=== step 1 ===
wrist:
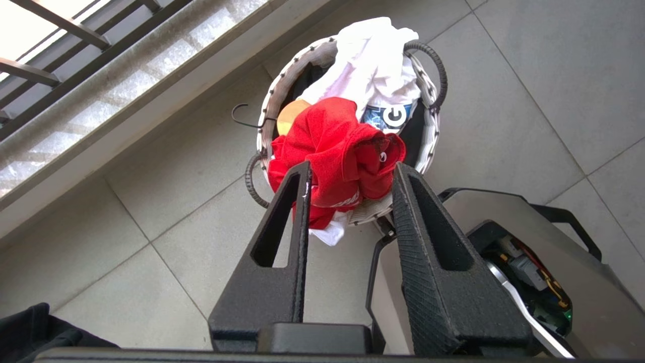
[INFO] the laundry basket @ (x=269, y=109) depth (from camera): 68 cm.
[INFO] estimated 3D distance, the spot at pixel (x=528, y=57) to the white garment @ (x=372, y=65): 66 cm.
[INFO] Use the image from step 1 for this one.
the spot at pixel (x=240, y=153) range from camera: 106 cm.
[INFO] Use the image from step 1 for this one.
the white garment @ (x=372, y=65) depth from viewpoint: 64 cm.
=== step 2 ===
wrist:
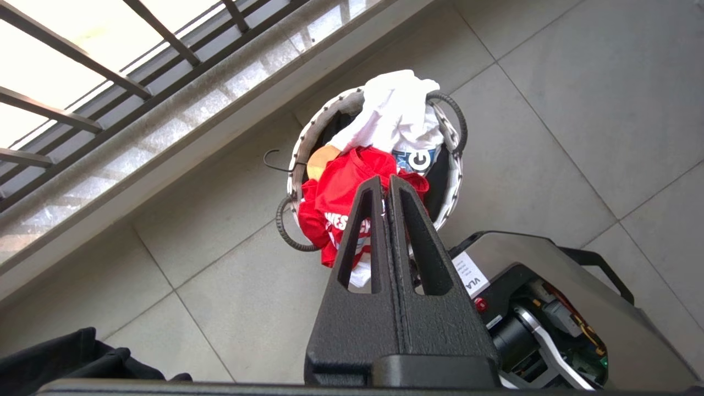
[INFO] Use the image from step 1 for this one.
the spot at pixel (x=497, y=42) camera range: 99 cm.
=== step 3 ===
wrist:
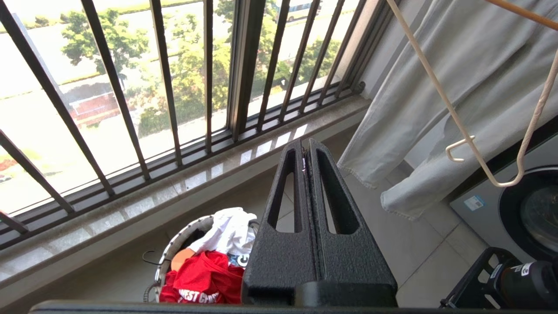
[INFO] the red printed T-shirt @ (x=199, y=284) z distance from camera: 85 cm.
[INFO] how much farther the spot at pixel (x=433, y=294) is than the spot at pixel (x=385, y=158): 45 cm.
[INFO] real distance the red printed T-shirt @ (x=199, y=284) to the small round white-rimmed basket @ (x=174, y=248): 19 cm.
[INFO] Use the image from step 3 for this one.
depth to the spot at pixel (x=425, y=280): 147 cm.
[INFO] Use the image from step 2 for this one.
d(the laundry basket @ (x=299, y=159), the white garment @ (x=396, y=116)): 23 cm.
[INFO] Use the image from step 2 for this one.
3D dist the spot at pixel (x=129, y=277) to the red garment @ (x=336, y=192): 83 cm.
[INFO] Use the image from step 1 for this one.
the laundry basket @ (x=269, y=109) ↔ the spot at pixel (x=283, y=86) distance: 6 cm.
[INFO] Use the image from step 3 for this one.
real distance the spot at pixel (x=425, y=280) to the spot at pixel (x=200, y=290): 120 cm.
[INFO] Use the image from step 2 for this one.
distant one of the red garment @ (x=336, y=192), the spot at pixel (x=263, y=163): The spot at pixel (x=263, y=163).
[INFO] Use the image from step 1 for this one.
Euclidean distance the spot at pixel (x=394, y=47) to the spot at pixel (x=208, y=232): 79 cm.
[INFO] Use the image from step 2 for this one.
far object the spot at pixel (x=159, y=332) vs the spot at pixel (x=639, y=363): The spot at pixel (x=159, y=332).
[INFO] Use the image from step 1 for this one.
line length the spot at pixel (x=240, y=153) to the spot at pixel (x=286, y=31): 39 cm.
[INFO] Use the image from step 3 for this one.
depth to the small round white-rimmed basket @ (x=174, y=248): 98 cm.
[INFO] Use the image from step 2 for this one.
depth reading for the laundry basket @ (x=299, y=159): 78 cm.
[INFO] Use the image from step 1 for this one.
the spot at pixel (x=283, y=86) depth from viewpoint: 69 cm.
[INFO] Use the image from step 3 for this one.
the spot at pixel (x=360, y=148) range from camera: 103 cm.
